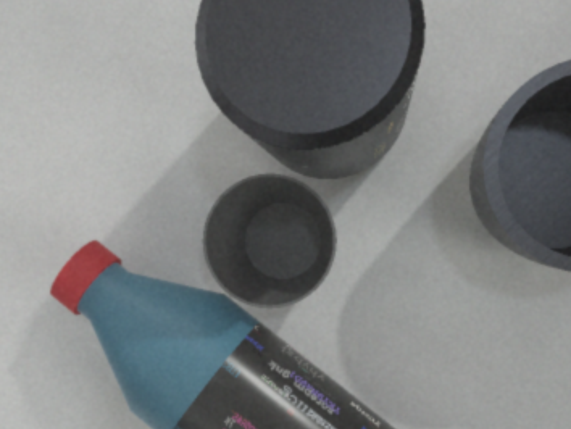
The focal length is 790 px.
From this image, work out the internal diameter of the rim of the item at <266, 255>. About 5 cm.
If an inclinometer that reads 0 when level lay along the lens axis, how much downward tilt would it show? About 83°.
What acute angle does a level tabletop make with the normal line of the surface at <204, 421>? About 77°.
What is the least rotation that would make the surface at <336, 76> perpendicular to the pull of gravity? About 0°.
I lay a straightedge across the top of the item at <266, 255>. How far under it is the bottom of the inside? About 5 cm.
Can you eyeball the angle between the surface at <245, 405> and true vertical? About 74°.
